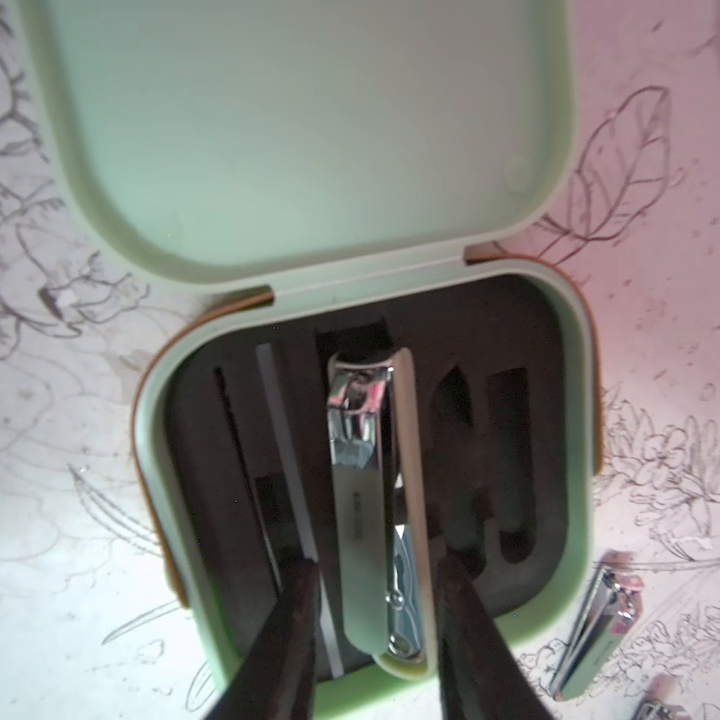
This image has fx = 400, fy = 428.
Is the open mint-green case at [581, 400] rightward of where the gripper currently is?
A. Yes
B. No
A. Yes
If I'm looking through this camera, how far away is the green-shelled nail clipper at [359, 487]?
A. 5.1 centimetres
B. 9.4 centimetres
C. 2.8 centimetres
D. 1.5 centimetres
B. 9.4 centimetres
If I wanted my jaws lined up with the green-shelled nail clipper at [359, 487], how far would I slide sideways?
left by 0.5 centimetres
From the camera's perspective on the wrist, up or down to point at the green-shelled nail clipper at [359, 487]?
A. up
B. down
A. up
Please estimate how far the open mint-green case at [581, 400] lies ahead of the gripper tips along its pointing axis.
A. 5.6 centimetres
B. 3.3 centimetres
B. 3.3 centimetres
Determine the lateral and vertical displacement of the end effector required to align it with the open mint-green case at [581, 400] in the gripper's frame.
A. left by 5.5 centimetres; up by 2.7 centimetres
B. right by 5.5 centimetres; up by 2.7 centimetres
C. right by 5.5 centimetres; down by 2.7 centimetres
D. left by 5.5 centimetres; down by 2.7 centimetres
B. right by 5.5 centimetres; up by 2.7 centimetres
